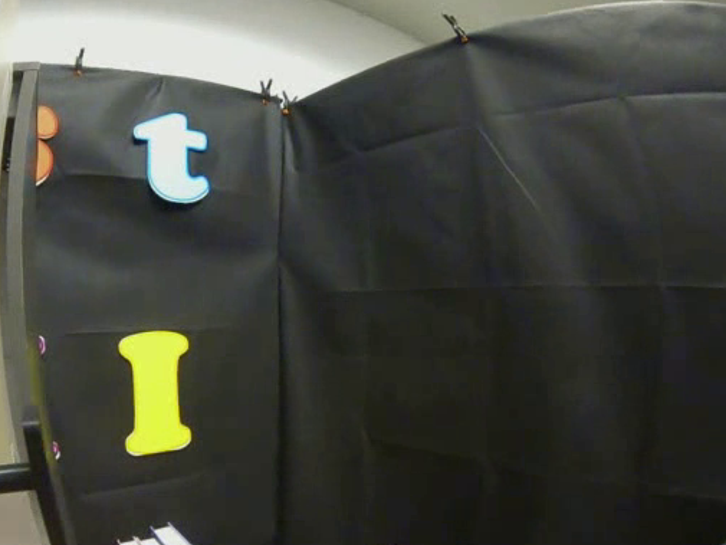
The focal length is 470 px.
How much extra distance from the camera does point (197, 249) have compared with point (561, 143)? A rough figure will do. Point (197, 249) is farther by 10in.
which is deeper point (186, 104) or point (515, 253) Point (186, 104), by depth.
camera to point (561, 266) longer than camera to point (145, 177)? no
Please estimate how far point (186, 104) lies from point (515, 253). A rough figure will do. Around 33in, point to point.
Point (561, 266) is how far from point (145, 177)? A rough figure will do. Approximately 34in.
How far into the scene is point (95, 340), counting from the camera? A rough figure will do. Roughly 32in.
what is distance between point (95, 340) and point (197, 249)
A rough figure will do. Somewhere around 13in.
